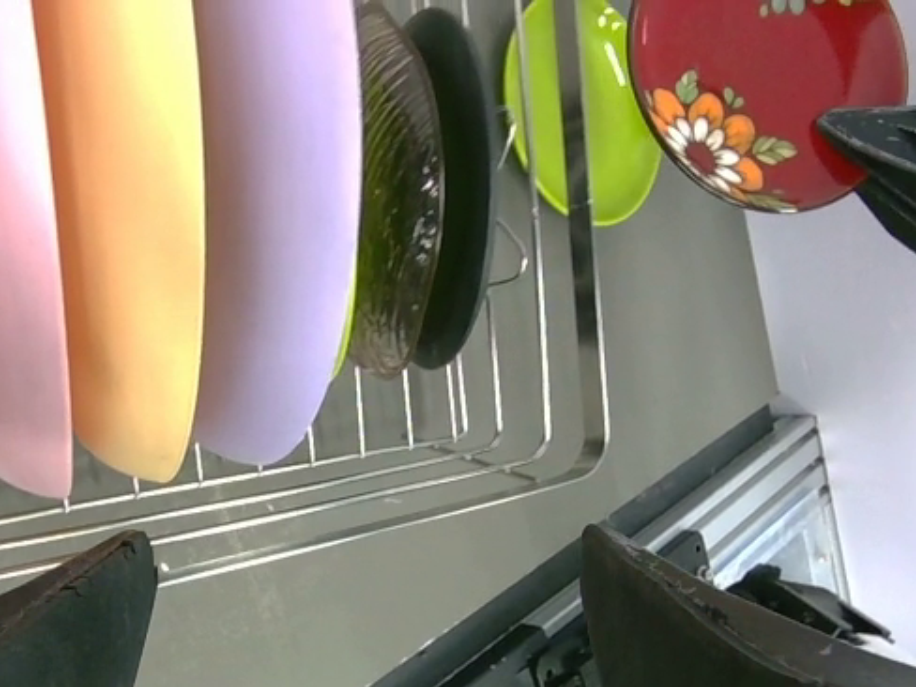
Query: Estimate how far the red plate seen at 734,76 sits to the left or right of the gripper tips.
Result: 19.5cm right
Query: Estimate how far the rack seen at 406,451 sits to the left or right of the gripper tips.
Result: 2.5cm right
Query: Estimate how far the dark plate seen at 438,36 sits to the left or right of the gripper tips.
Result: 2.7cm right
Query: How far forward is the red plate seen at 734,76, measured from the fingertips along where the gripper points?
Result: 31.9cm
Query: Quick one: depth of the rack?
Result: 42.8cm
